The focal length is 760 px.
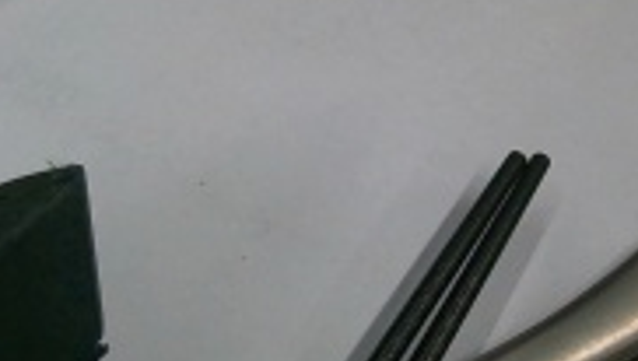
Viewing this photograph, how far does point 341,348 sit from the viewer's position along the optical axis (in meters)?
0.147

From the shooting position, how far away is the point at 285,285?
154mm

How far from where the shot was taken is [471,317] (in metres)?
0.153

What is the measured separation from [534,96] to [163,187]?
9.7 centimetres

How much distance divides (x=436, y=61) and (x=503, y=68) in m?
0.018

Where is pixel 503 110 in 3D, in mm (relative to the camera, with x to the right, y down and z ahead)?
(47, -18, 190)

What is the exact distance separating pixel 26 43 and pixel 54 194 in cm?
12.4

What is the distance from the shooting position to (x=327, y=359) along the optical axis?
14.5 centimetres

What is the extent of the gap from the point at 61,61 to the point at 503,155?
10.8cm

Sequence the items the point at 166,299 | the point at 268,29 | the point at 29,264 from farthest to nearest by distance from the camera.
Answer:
the point at 268,29 > the point at 166,299 > the point at 29,264

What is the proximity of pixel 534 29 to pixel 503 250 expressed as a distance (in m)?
0.087

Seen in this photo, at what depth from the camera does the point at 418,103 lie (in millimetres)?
189

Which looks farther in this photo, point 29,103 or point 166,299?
point 29,103

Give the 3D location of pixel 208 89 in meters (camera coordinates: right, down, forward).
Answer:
(-0.026, -0.022, 0.185)

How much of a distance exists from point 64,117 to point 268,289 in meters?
0.063

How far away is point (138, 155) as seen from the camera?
17.1cm

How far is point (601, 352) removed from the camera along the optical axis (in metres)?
0.145

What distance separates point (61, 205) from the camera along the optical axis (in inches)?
3.08

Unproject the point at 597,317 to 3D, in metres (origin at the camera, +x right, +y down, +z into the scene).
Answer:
(0.056, 0.028, 0.150)

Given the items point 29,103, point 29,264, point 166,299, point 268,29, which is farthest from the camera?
point 268,29

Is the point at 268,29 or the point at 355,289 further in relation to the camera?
the point at 268,29

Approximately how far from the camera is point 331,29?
202 millimetres

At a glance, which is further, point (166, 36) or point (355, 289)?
point (166, 36)
